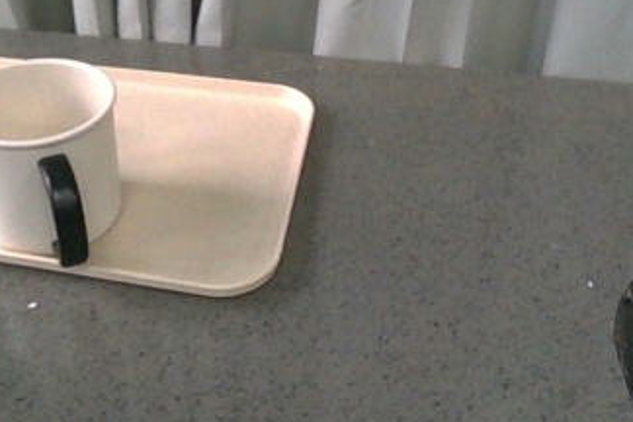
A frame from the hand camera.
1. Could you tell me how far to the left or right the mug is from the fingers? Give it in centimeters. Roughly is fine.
14 cm left
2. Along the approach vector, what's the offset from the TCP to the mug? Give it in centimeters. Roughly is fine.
35 cm
